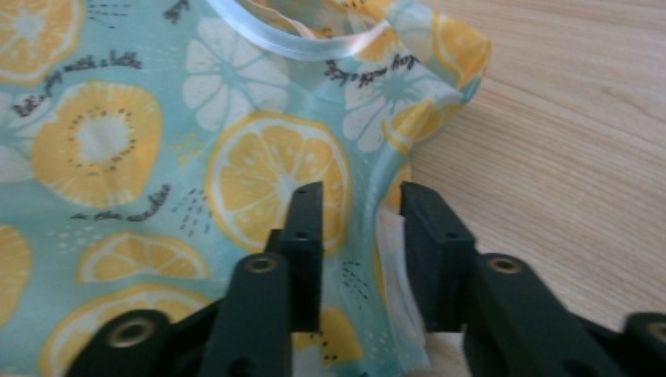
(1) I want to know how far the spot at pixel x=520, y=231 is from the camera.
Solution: 11.9 centimetres
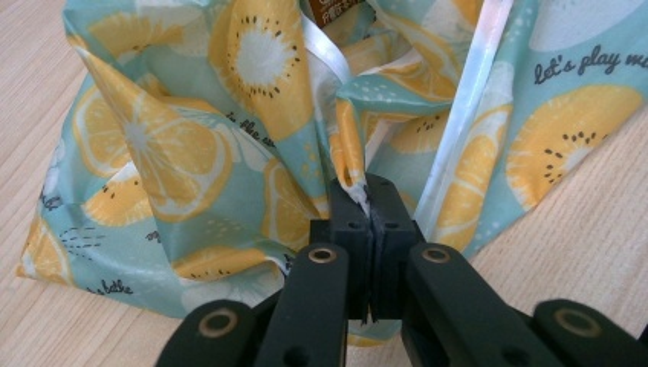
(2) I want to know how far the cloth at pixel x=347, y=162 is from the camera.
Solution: 9.3 centimetres
